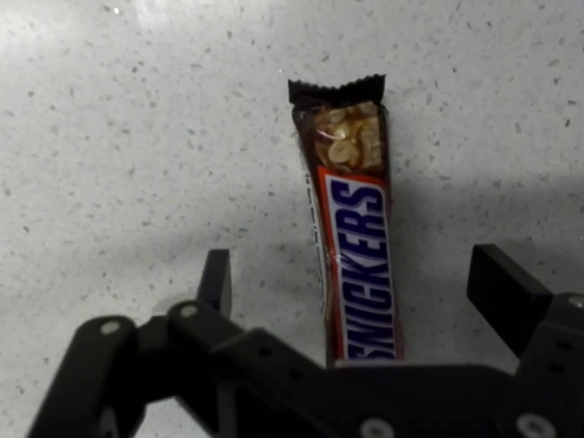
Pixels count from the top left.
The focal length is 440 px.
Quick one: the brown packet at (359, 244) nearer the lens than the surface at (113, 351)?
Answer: No.
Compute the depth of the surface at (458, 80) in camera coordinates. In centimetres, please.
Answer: 16.8cm.
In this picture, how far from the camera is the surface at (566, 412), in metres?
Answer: 0.075m.
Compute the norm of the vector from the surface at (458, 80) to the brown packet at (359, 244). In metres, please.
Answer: 0.071m.
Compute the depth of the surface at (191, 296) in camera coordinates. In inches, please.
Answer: 7.4in.
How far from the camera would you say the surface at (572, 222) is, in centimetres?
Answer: 18.1cm.
